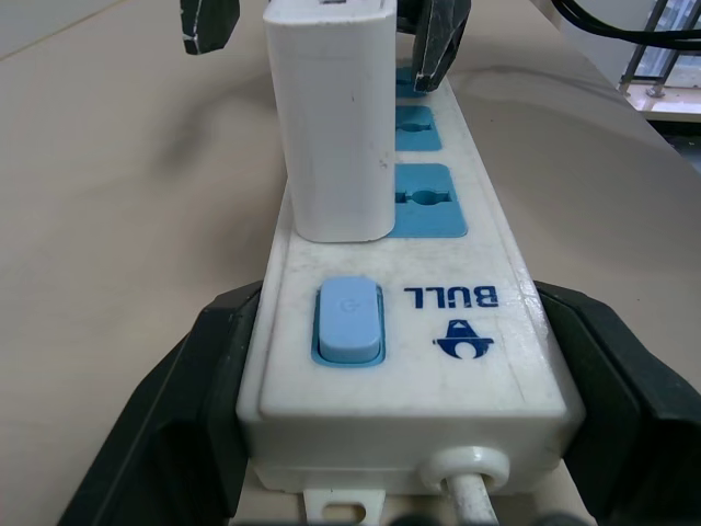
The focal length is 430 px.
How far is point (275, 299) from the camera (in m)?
0.09
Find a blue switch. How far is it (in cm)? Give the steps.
Position in the image: (348, 326)
Edges: (318, 320), (381, 320)
Size in the image = 381 - 318 = 63 px
Actual size ≈ 1.1 cm
Distance = focal length × actual size / size in the image = 430 × 1.1 / 63 = 7.5 cm
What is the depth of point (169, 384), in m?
0.07
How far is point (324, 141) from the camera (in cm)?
7.9
